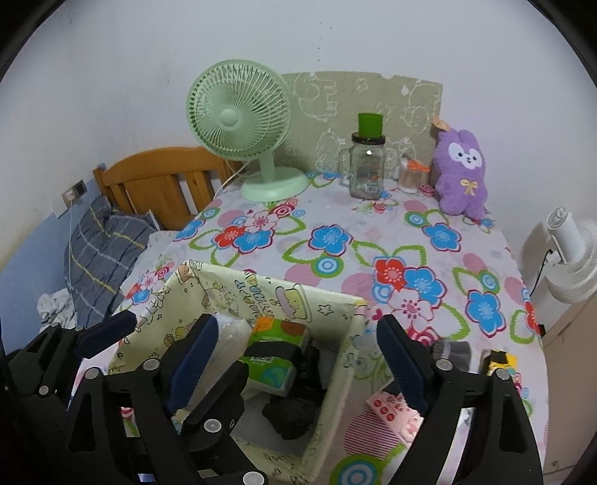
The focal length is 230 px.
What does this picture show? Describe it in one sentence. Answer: A black gripper reaches over a table with a floral cover, which holds a storage box with items inside, a fan, a glass jar and a plush toy, with a bed in the background.
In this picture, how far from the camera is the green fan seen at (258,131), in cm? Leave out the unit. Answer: 36.9
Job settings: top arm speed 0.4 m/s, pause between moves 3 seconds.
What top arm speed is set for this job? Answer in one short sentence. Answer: The top arm speed is set to 0.4 m/s.
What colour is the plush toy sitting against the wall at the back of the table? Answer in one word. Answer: Purple
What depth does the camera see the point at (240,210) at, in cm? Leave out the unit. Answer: 49.8
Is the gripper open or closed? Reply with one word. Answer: Open
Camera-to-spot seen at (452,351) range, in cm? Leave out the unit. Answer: 18.8
